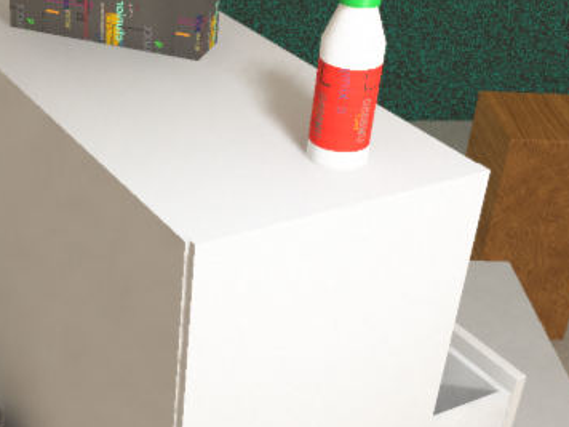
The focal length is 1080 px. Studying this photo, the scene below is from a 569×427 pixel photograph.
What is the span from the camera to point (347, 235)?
0.791m

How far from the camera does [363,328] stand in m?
0.852

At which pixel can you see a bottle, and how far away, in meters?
(347,79), 0.791 meters

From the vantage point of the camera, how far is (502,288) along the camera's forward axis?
5.465 feet

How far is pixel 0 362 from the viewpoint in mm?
1126

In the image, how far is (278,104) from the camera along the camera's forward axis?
925 mm

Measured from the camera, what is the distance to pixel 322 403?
2.844 ft

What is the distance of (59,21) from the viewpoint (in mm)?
1015
